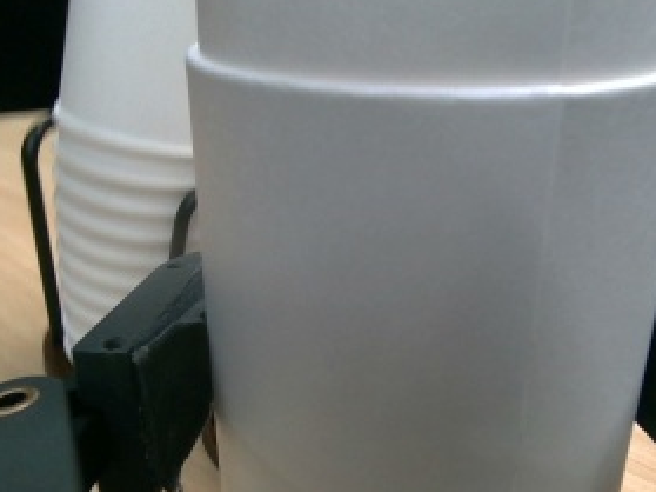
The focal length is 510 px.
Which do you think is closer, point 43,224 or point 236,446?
point 236,446

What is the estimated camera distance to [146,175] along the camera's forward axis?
0.220 metres

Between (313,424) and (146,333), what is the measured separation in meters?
0.026

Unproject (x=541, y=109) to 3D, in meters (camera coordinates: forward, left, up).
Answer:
(0.045, -0.020, 0.012)

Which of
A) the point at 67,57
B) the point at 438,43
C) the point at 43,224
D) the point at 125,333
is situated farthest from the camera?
the point at 43,224

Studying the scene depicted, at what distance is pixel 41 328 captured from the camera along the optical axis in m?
0.314

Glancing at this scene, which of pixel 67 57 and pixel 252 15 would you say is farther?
pixel 67 57

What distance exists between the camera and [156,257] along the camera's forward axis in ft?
0.779

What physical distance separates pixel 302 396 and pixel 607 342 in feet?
0.121

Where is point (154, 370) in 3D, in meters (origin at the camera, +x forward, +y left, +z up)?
(0.068, 0.022, -0.016)

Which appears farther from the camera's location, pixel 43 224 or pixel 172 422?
pixel 43 224

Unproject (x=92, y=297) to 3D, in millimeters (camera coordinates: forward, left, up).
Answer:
(250, 110, -25)

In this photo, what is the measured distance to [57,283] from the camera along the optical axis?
0.271 meters

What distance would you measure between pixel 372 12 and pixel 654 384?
6.9 cm

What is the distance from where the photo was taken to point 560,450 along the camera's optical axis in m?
0.061

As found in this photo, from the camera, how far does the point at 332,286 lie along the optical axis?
0.054 metres

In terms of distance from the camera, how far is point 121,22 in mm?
203

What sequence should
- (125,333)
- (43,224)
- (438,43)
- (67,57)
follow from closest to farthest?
(438,43)
(125,333)
(67,57)
(43,224)

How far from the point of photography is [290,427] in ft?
0.206

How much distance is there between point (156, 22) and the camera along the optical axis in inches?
7.93

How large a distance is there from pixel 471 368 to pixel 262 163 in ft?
0.102

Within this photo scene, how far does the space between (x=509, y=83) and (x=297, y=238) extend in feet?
0.084
